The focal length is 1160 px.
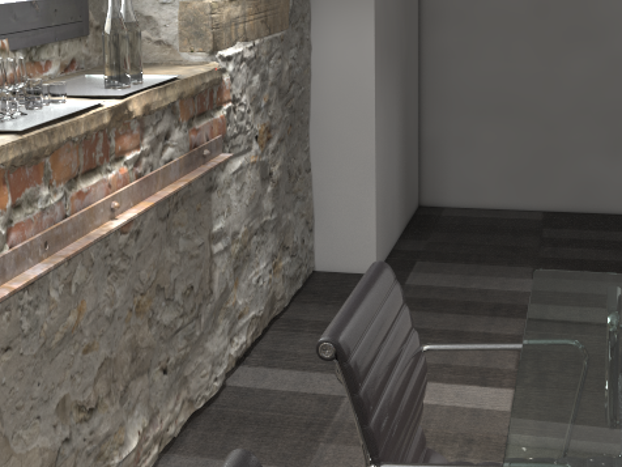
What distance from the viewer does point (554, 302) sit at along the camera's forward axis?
2444 mm

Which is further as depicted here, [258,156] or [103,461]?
[258,156]

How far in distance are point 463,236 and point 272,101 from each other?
1769 millimetres

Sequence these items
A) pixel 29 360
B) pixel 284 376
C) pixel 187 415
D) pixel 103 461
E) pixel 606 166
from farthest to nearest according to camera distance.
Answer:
pixel 606 166 → pixel 284 376 → pixel 187 415 → pixel 103 461 → pixel 29 360

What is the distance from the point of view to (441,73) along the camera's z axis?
20.5ft

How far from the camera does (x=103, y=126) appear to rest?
9.12ft

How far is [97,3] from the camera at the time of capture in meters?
3.67

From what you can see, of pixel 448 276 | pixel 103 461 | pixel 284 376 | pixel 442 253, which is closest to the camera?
pixel 103 461

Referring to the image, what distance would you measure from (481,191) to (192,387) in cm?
313

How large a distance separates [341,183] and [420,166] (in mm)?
1384

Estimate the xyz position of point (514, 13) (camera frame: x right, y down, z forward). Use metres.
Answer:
(1.06, -1.15, 6.10)

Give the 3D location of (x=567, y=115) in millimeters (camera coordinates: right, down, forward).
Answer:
(1340, -620, 6170)

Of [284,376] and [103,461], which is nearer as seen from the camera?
[103,461]

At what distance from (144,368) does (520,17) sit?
3598 mm

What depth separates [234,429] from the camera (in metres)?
3.57

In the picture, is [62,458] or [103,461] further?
[103,461]

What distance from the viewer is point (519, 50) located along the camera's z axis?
20.1ft

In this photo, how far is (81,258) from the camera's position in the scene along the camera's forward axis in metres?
2.73

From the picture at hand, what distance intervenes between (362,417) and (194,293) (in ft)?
5.72

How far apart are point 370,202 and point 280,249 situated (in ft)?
2.15

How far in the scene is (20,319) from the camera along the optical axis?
2442mm

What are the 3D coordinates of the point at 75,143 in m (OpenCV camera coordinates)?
(-0.54, -0.21, 2.63)

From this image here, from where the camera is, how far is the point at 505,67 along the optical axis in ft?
20.3
